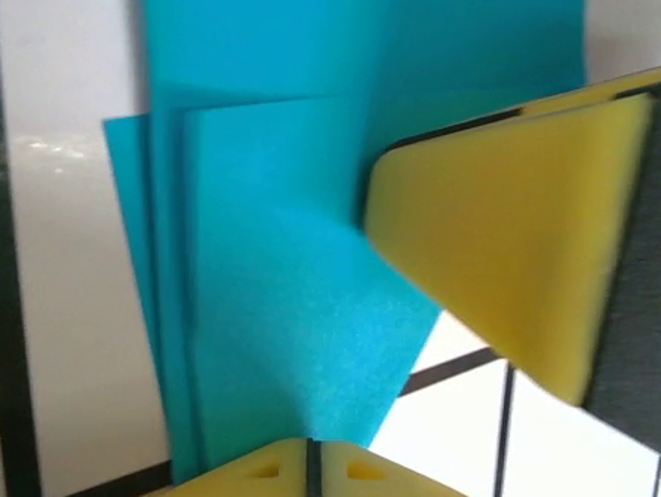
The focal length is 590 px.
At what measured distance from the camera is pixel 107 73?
0.065m

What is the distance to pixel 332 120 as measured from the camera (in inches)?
3.43

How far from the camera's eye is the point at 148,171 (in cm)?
7.0

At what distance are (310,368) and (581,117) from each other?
0.174ft

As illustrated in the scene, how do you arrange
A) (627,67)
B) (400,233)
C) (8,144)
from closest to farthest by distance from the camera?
1. (8,144)
2. (400,233)
3. (627,67)

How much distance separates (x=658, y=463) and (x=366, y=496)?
0.180 metres

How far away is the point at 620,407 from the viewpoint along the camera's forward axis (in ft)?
0.217

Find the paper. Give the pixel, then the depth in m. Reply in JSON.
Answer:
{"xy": [280, 270], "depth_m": 0.086}

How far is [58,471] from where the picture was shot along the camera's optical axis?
0.070m

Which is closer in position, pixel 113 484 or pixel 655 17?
pixel 113 484

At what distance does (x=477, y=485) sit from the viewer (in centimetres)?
13.3

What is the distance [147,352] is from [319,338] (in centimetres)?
2.8

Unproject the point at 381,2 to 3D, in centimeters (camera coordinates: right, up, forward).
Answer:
(0.8, 3.7, 8.9)

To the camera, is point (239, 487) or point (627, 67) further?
point (627, 67)

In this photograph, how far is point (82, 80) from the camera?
0.064 m

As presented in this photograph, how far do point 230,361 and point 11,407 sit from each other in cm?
2.9

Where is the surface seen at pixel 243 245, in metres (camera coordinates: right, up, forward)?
(-0.012, 0.000, 0.081)

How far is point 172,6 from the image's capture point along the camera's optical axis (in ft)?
0.226
